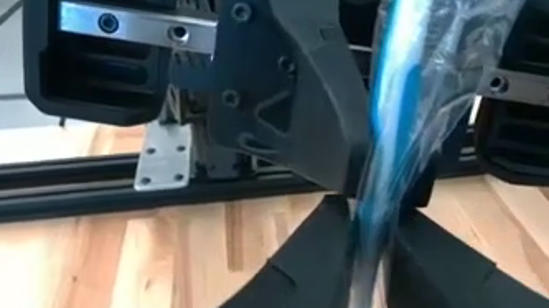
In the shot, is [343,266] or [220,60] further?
[220,60]

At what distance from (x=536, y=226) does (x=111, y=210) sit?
418 millimetres

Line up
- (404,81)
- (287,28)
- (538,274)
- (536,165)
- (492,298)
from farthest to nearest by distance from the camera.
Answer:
(538,274) → (536,165) → (287,28) → (404,81) → (492,298)

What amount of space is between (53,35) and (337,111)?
0.308ft

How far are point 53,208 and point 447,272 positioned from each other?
1.700 feet

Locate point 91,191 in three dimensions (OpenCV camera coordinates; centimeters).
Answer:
(-17.7, 3.6, 53.9)

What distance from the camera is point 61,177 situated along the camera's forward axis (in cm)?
55.7

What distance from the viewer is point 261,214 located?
53.9cm

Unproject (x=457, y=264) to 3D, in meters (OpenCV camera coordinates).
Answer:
(0.026, 0.016, 0.075)

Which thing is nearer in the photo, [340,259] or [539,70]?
[340,259]

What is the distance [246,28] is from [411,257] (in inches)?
3.46

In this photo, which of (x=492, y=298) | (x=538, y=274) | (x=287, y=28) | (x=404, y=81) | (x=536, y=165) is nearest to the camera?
(x=492, y=298)

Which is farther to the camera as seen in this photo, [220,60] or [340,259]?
[220,60]

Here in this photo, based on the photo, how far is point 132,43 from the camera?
168 mm

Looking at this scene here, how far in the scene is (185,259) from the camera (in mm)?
486

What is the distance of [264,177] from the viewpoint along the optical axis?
0.555 m

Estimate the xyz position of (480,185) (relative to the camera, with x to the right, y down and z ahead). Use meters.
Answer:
(0.229, 0.035, 0.577)

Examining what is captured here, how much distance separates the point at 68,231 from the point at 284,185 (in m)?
0.212

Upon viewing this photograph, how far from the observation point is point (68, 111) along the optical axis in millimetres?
170

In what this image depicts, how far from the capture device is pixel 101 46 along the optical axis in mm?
167

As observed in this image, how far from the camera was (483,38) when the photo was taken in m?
0.091

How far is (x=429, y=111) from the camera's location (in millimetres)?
94

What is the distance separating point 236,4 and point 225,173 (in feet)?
1.342
